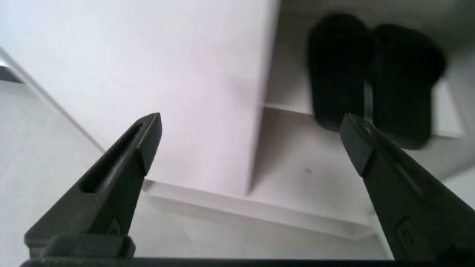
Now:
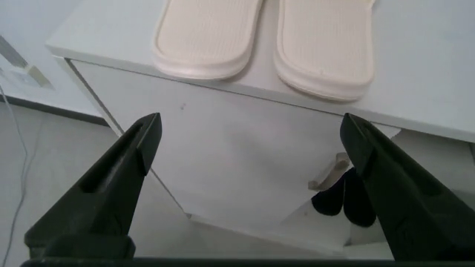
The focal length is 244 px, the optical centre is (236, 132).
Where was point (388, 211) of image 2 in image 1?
on the gripper
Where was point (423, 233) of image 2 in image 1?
on the gripper
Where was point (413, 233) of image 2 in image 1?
on the gripper
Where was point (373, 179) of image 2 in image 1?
on the gripper
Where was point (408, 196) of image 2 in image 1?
on the gripper
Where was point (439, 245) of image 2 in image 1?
on the gripper
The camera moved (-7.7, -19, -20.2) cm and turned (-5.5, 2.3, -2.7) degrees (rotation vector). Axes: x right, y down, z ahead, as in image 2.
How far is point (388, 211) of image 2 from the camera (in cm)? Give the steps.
Same point in image 1: it moves with the camera, so can't triangulate
Depth ≈ 9.1 cm
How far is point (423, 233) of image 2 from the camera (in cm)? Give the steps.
Same point in image 1: it moves with the camera, so can't triangulate
Depth ≈ 7.4 cm
